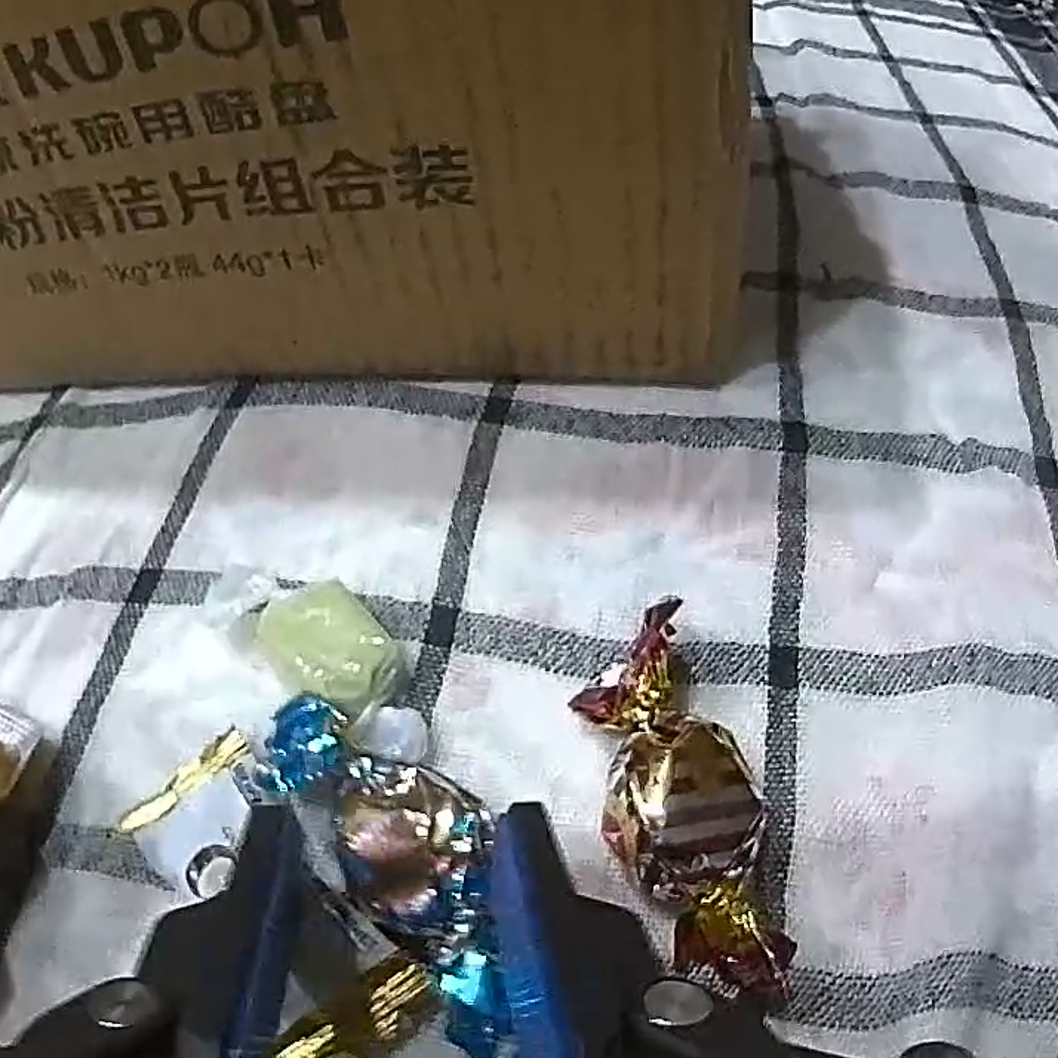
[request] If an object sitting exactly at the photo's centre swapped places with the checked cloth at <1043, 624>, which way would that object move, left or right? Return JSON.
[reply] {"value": "right"}
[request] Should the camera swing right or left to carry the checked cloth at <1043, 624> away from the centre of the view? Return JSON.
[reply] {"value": "left"}
